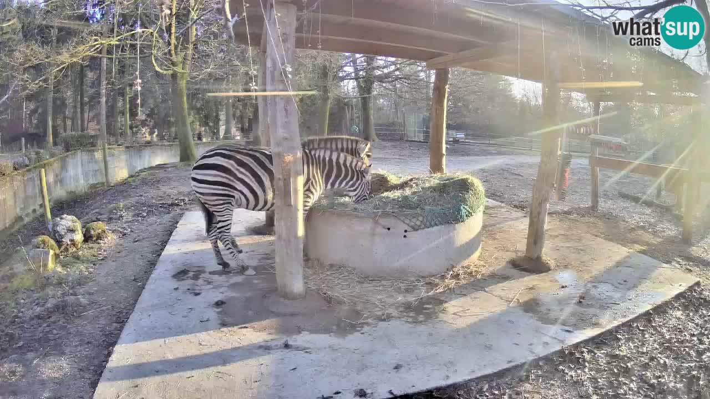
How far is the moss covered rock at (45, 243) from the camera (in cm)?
621.1
